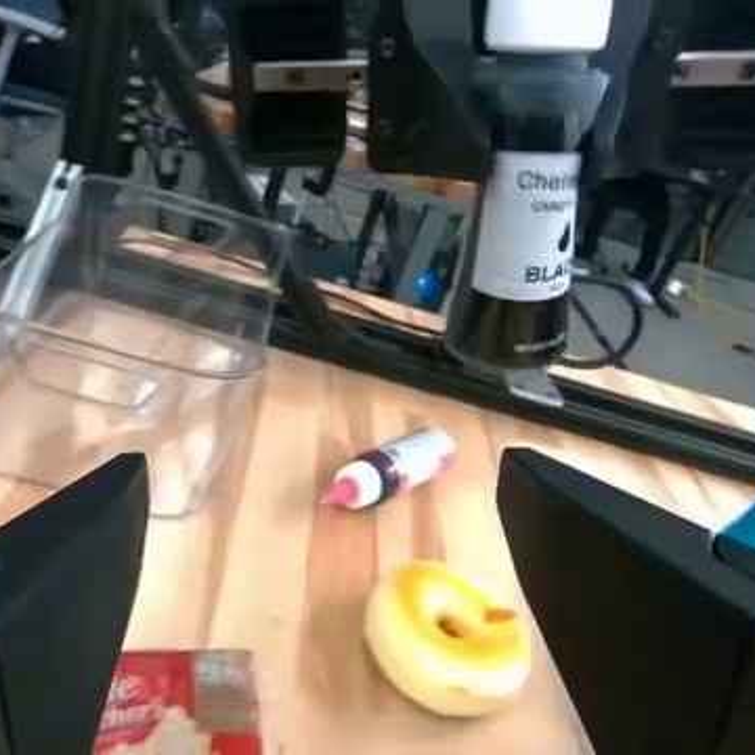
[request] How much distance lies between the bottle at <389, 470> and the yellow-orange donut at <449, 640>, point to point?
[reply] That's roughly 128 millimeters.
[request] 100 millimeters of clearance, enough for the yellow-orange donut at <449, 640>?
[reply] yes
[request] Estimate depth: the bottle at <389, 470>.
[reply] The camera is 435 millimeters from the bottle at <389, 470>.
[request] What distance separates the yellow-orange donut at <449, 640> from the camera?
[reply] The yellow-orange donut at <449, 640> sits about 326 millimeters away.
